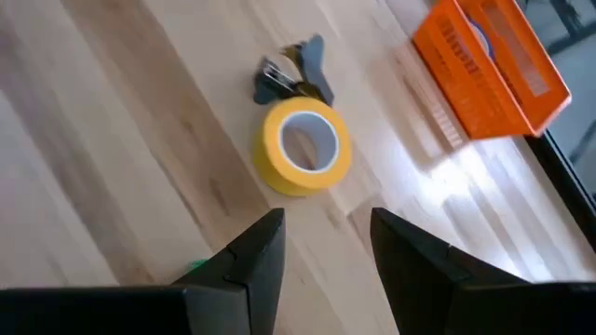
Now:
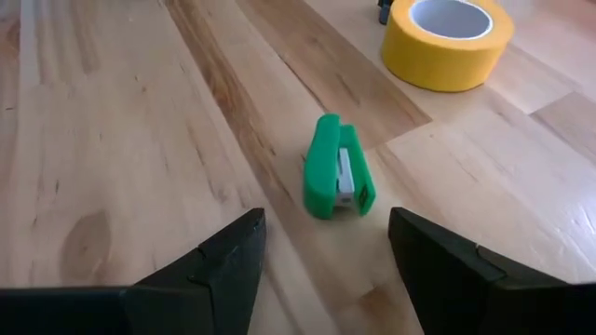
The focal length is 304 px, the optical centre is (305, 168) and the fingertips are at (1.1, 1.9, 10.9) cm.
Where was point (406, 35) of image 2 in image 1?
[268, 159]
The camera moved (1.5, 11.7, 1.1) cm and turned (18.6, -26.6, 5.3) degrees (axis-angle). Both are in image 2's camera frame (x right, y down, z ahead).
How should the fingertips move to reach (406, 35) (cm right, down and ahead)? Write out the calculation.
Match in image 1: (268, 159)
Lens distortion: small
Corrected for the turn = (268, 159) rotated by (-18.6, 26.6, -5.3) degrees = (421, 261)
Parallax in y = 261 - 35 = 226 px
Pixels from centre = 261 - 168 = 93 px
Depth = (focal length · move down - pixels from centre · move ahead) / parallax = (304 · 11.7 - 93 · 1.1) / 226 = (3556.8 - 102.3) / 226 = 3454.5 / 226 = 15.3 cm
Right of the camera = (x - centre x) · depth / focal length = (406 - 305) · 15.3 / 304 = 5.1 cm
Down from the camera = (y - centre y) · depth / focal length = (35 - 168) · 15.3 / 304 = -6.7 cm
From the fingertips = (right, down, depth) - fingertips = (5.1, -6.7, 15.3) - (1.1, 1.9, 10.9) = (4.0, -8.6, 4.4) cm
Between the fingers? no
